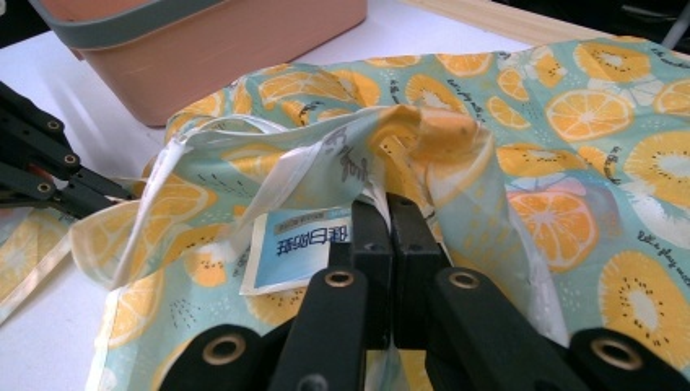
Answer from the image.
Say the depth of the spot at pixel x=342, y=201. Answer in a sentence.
The distance between the lens and the spot at pixel x=342, y=201 is 11.5 cm.
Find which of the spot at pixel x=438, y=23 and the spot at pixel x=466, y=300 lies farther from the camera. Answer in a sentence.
Seen from the camera, of the spot at pixel x=438, y=23 and the spot at pixel x=466, y=300 the further one is the spot at pixel x=438, y=23.
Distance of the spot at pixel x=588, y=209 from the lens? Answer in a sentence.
From where the picture was taken, the spot at pixel x=588, y=209 is about 17.3 cm away.
